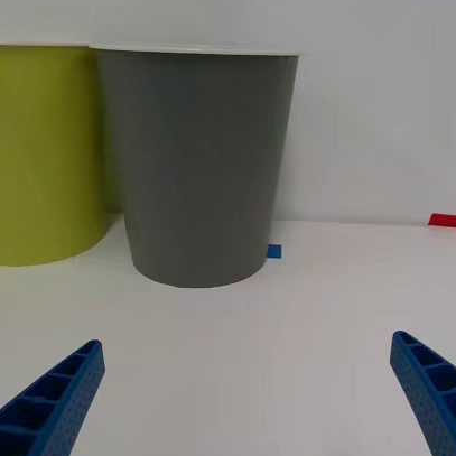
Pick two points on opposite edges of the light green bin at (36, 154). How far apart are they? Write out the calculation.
Actual size ≈ 22.9 cm
Opposite edges: (49, 46), (49, 262)
Size in the image = 262 − 46 = 216 px
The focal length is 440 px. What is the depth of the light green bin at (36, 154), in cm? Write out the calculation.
Depth = focal length × actual size ÷ size in the image = 440 × 22.9 ÷ 216 = 46.6 cm
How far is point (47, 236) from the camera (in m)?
0.480
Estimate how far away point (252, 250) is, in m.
0.471
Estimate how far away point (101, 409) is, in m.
0.300
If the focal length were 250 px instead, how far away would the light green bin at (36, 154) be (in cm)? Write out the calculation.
Depth = focal length × actual size ÷ size in the image = 250 × 22.9 ÷ 216 = 26.5 cm
